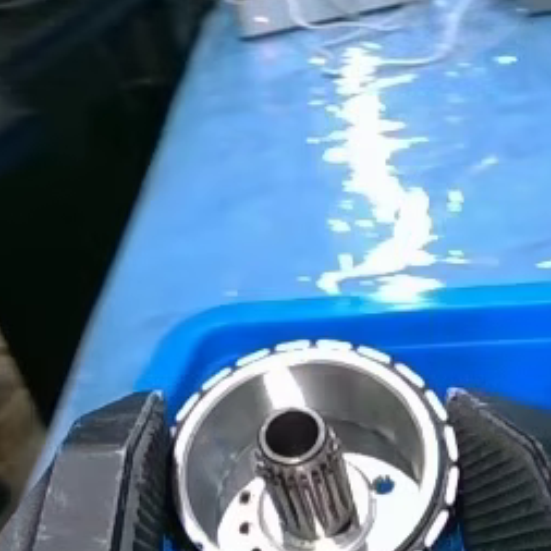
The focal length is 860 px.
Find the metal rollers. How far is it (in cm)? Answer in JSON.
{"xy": [319, 510], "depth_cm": 8.8}
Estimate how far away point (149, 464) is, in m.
0.086
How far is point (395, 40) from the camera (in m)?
0.683
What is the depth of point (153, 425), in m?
0.092
